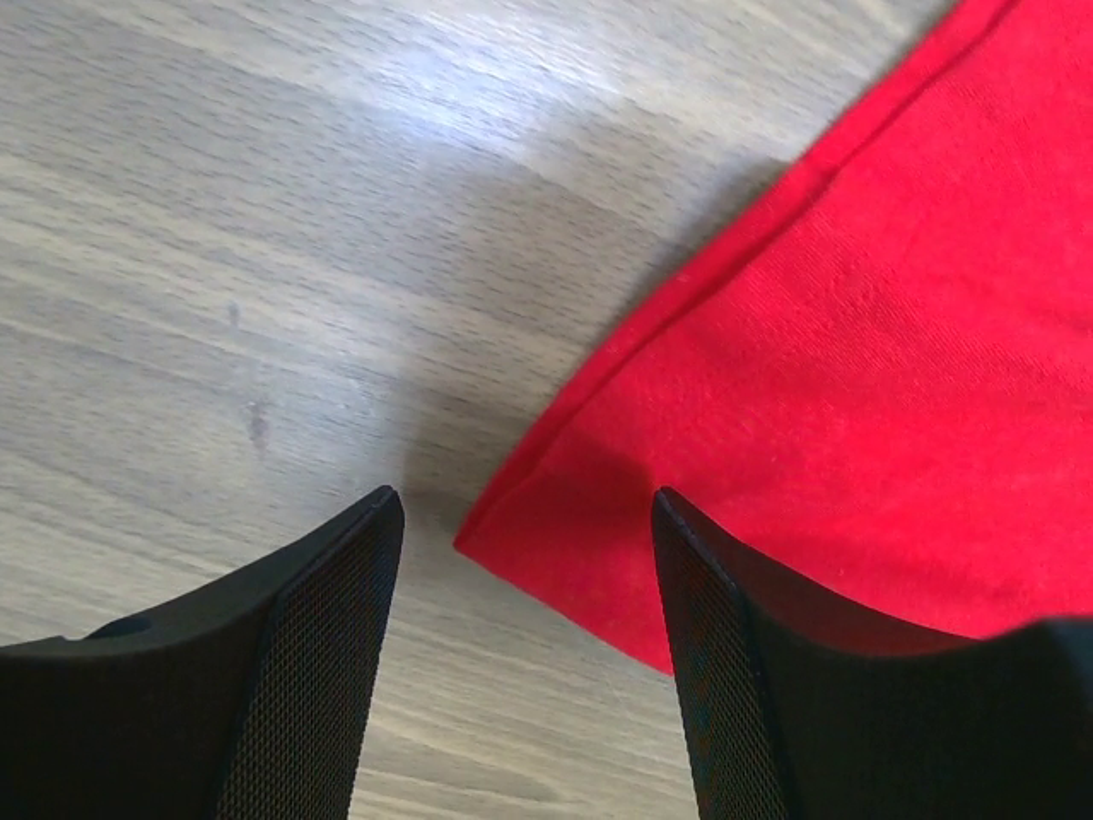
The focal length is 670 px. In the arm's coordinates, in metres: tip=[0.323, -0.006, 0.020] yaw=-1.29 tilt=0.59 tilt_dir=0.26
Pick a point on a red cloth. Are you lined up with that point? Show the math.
Red cloth: at (859, 380)
Where the gripper would land: (523, 492)
Offset right in the picture: about 0.073 m
Offset up in the picture: about 0.027 m
Picture right, in the arm's axes = (cos(yaw), sin(yaw)) = (cos(-1.29), sin(-1.29)) = (0.277, -0.961)
Picture up, in the arm's axes = (-sin(yaw), cos(yaw)) = (0.961, 0.277)
Move = offset right * picture right + offset up * picture up = 0.073 * (0.277, -0.961) + 0.027 * (0.961, 0.277) = (0.046, -0.063) m
Goal = tip + move = (0.323, -0.006) + (0.046, -0.063) = (0.369, -0.069) m
Length of the move = sqrt(0.046^2 + (-0.063)^2) = 0.078 m
Lined up (within 0.02 m)? 0.078 >= 0.02, so no
